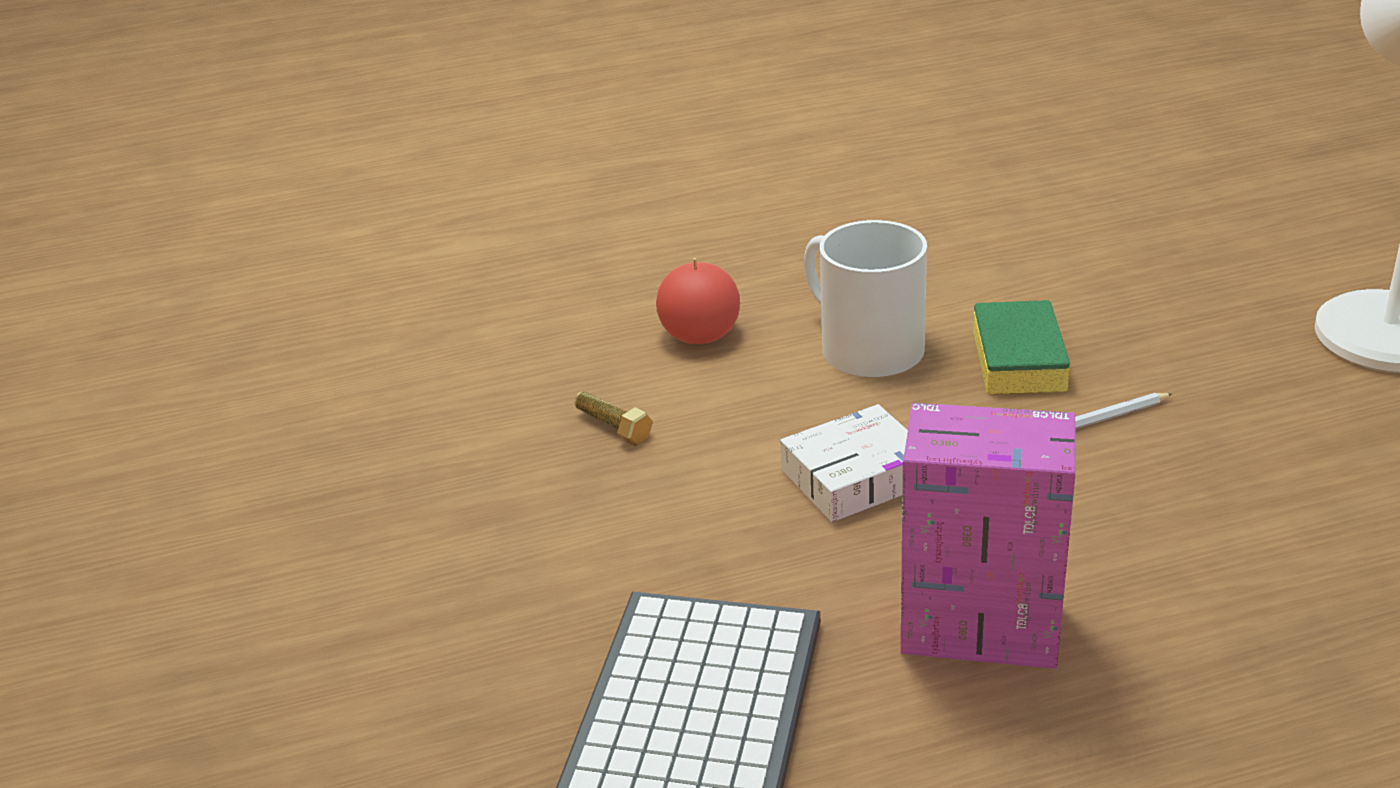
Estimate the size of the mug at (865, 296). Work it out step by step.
Real size ≈ 13.3 cm
Edge pixels: (865, 221), (865, 376)
Size in the image = 376 - 221 = 155 px
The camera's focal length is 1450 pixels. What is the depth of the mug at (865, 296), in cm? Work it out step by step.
Depth = focal length × real size / size in the image = 1450 × 13.3 / 155 = 124.4 cm
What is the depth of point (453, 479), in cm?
113.3
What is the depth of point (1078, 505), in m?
1.054
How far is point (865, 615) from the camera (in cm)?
97.5
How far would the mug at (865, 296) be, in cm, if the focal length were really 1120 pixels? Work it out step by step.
Depth = focal length × real size / size in the image = 1120 × 13.3 / 155 = 96.1 cm
